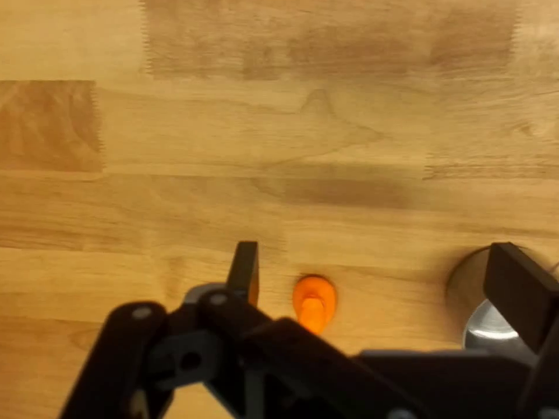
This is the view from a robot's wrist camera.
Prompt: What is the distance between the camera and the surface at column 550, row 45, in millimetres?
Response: 289 mm.

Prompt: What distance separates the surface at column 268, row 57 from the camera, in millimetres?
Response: 322 mm.

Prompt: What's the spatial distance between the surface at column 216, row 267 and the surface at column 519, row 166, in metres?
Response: 0.263 m.

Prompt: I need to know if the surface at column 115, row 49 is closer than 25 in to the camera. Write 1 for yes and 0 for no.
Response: 1

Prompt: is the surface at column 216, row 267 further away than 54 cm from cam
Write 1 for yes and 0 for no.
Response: 0

